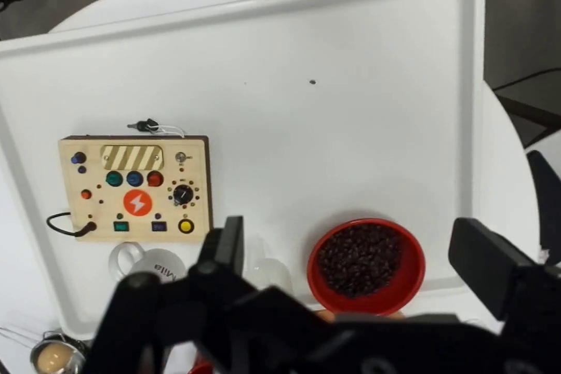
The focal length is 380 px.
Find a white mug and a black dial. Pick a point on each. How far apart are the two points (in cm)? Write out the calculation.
White mug: pixel (156, 261), depth ≈ 54.9 cm
Black dial: pixel (182, 191), depth ≈ 51.3 cm
Offset across the image ≈ 11.1 cm
Depth offset = 54.9 − 51.3 = 3.6 cm
Distance = √(offset across the image² + depth offset²) = √(11.1² + 3.6²) = 11.7 cm
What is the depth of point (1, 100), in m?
0.516
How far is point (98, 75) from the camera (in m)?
0.504
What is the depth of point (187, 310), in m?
0.111
